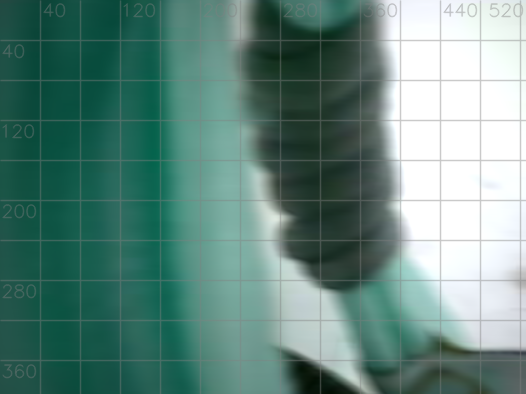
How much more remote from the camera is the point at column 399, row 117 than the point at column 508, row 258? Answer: About 8.2 cm.
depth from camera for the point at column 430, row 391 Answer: About 14.8 cm.
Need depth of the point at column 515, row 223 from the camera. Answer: About 31.7 cm.
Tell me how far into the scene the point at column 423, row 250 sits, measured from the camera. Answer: About 31.1 cm.
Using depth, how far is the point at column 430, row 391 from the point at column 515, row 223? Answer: About 19.0 cm.
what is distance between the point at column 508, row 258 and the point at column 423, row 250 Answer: About 3.7 cm.
